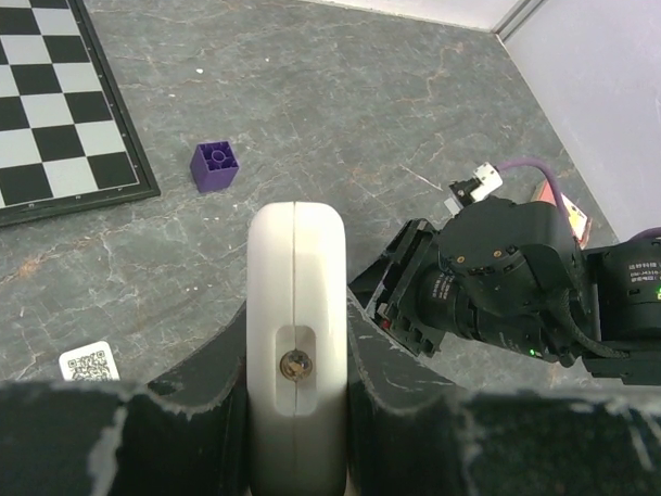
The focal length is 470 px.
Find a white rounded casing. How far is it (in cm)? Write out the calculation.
Position in the image: (295, 245)
Edge pixels: (246, 348), (346, 348)
Span in the image = 346 - 246 = 100 px
True span ≈ 1.8 cm
Depth = focal length × true span / span in the image = 470 × 1.8 / 100 = 8.5 cm
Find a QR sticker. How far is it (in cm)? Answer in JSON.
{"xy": [88, 365], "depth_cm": 34.1}
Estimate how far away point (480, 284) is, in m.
0.285
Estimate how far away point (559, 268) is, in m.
0.265
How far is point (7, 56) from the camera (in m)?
0.423
